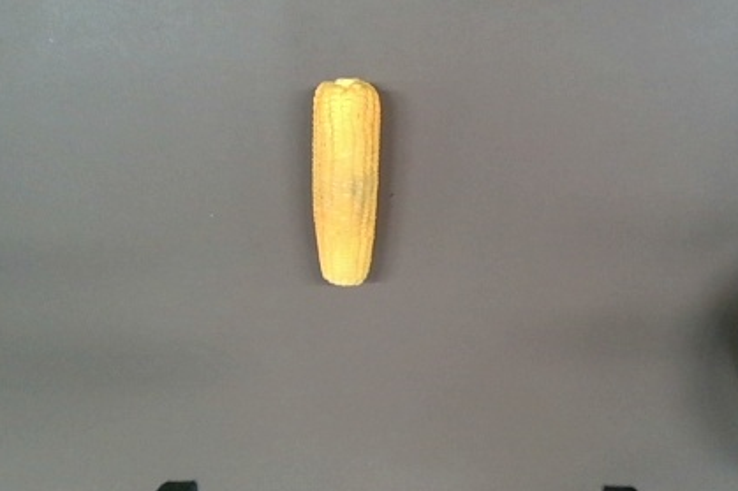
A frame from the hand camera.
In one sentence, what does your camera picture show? It shows a single yellow corn cob without a husk lying on a plain greyish surface.
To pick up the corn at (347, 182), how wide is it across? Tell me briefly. Width-wise, the corn at (347, 182) comes in at 0.049m.
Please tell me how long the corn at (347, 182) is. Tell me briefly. At its longest, the corn at (347, 182) measures roughly 0.156m.
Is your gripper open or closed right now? It looks open.
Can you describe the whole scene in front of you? A yellow ear of corn, possibly a toy, lies upright in the view on a plain grey-brown surface. Two dark tips poke in at the bottom edge, one on the left and one on the right. There is also a dark, blurry patch at the right edge, but I can't tell what it is.
